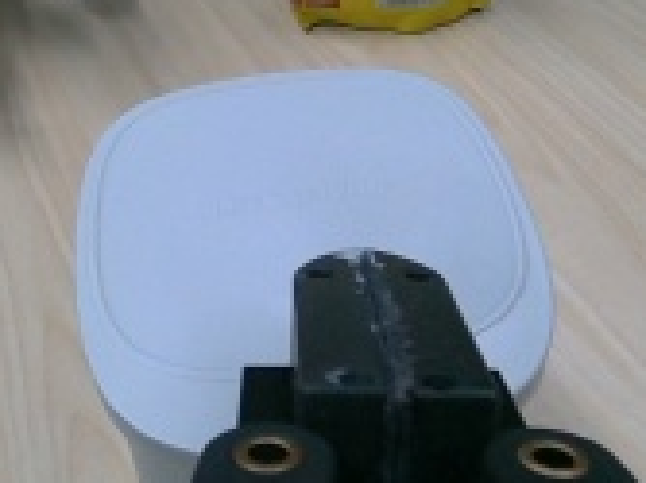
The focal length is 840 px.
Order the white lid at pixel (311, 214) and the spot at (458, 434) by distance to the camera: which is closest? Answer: The spot at (458, 434).
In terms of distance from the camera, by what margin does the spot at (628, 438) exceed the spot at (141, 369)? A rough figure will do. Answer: ~11 cm.
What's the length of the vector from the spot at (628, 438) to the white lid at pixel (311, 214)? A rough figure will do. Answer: ~13 cm.
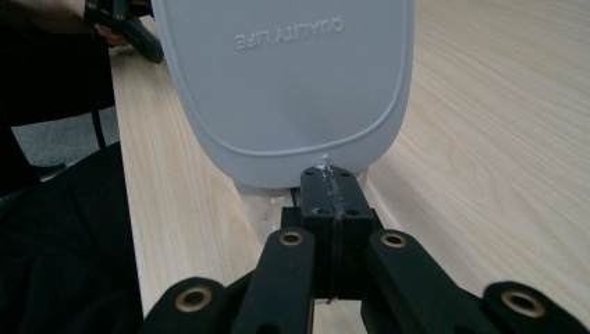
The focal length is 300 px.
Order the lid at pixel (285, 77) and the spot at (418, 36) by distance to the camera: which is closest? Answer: The lid at pixel (285, 77).
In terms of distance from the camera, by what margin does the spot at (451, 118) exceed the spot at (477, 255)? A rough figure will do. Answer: ~8 cm.
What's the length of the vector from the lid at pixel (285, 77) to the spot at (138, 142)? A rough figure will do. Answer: ~24 cm.
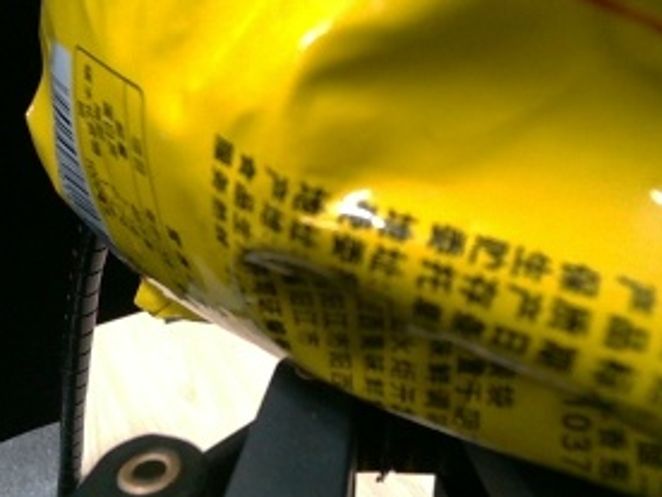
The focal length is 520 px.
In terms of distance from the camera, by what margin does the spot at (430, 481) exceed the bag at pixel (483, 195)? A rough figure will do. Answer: ~20 cm.
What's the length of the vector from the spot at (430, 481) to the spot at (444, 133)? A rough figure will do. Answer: ~24 cm.
